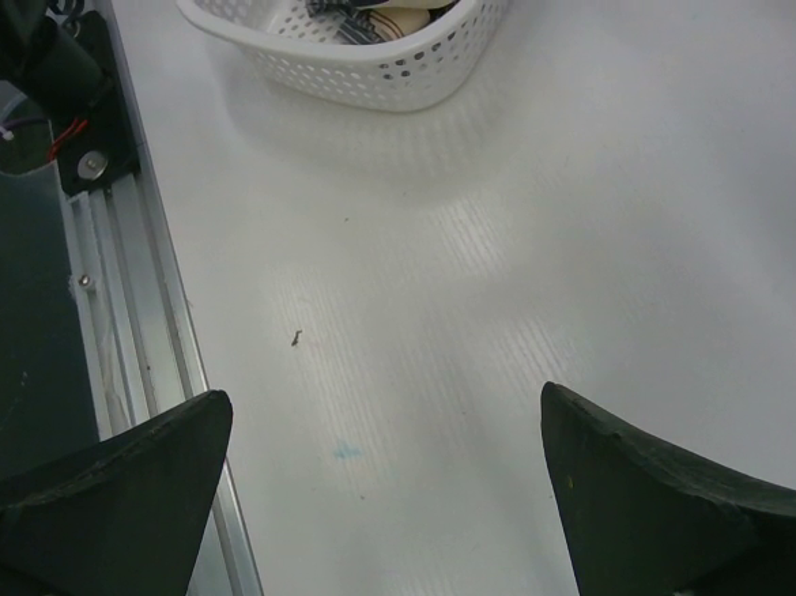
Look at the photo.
Does the direction the gripper faces take it within 1 cm of the white basket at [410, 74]?
No.
Estimate how much forward motion is left before the fingertips come level with the white basket. In centimetres, please. Just the number.
26.3
